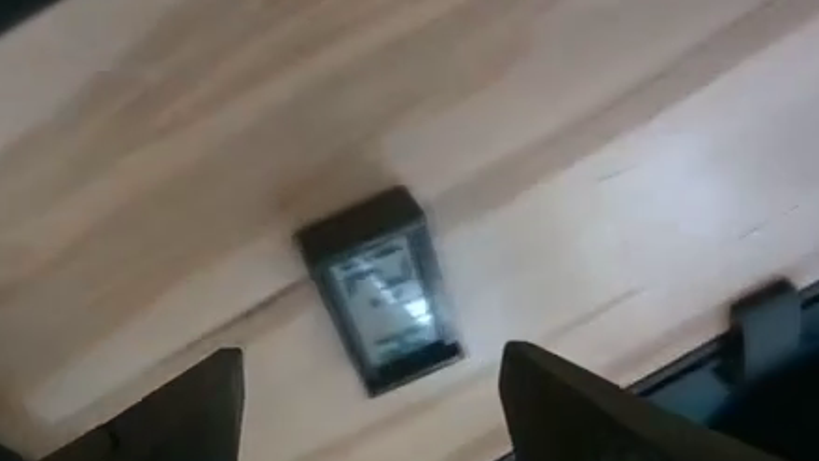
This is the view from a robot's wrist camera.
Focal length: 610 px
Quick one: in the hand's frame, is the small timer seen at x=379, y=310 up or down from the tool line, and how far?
You'd move 2.3 cm down.

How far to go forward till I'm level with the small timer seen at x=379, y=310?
The small timer seen at x=379, y=310: 7.6 cm.

